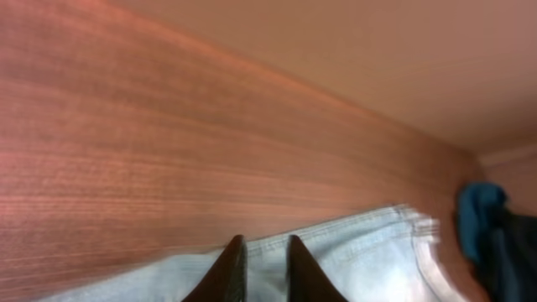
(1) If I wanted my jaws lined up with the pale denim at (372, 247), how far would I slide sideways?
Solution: It comes to 12.0 centimetres right.
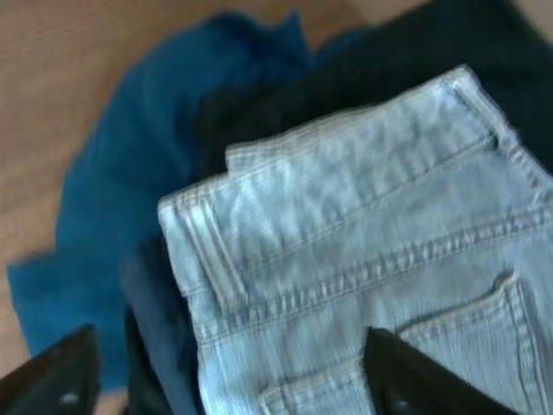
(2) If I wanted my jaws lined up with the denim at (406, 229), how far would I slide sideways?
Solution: It comes to 7.8 centimetres right.
